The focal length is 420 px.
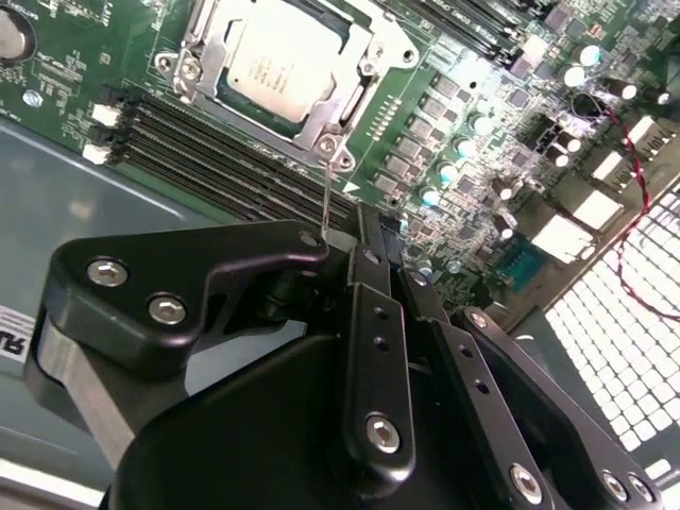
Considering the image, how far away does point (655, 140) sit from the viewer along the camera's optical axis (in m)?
0.181

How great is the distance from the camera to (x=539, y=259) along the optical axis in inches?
8.57

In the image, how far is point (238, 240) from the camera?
96 mm

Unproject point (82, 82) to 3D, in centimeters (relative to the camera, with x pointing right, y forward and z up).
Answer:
(-12.1, 19.6, 8.0)

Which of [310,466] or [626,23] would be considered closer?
[310,466]

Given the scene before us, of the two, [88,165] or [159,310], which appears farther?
[88,165]

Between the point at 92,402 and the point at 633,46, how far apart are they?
9.02 inches

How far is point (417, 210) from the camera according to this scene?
0.220 meters

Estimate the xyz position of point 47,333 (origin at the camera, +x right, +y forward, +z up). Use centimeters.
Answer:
(-5.0, 7.1, -1.4)

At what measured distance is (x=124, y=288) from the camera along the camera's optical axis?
2.75 inches

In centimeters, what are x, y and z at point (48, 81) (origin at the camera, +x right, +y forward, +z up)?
(-13.7, 19.6, 8.1)

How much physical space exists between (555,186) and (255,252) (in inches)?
6.81

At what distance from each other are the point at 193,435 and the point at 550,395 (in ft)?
0.262

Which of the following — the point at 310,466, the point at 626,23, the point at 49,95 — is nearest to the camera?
the point at 310,466

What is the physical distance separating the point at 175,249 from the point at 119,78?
153mm

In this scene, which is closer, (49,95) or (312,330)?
(312,330)

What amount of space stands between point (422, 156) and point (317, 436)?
163 mm

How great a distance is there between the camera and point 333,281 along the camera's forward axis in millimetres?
113

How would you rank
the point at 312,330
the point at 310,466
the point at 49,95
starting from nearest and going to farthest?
the point at 310,466 < the point at 312,330 < the point at 49,95

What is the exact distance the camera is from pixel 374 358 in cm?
7.9

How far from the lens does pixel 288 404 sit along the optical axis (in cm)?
7.0

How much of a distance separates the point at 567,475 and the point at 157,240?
9.5cm

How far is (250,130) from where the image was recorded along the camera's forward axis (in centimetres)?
20.2
